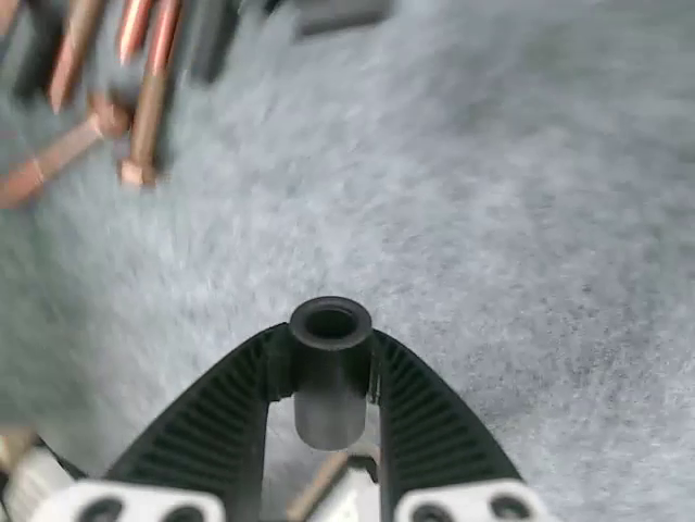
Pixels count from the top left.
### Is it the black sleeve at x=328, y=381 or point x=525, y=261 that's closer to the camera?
the black sleeve at x=328, y=381

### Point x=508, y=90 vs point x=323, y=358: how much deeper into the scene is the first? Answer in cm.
8.8 centimeters

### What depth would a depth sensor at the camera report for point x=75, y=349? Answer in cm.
25.0 centimeters

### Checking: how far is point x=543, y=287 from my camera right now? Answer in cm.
23.3 centimeters

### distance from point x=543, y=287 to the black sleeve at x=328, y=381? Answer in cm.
15.0 centimeters

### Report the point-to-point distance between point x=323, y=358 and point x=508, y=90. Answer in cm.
14.5 centimeters

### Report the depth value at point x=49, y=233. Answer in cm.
22.8 centimeters

